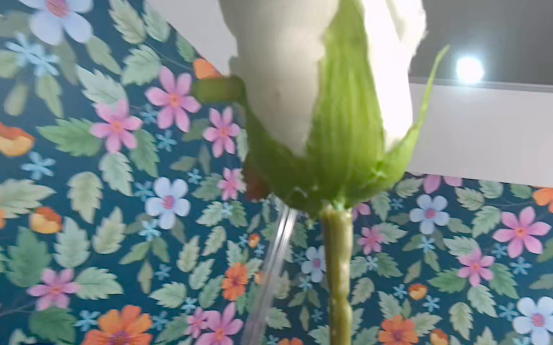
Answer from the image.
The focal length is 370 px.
Of the two, pixel [50, 123] and pixel [189, 142], the farther is pixel [189, 142].
Pixel [390, 72] appears at a camera distance of 7.4 centimetres.
In camera coordinates, pixel [134, 152] has a depth of 64.5 centimetres.
Out of pixel [132, 231] and pixel [222, 226], the one further from the camera is pixel [222, 226].
The range from the camera to pixel [161, 117] is 67.9 centimetres.
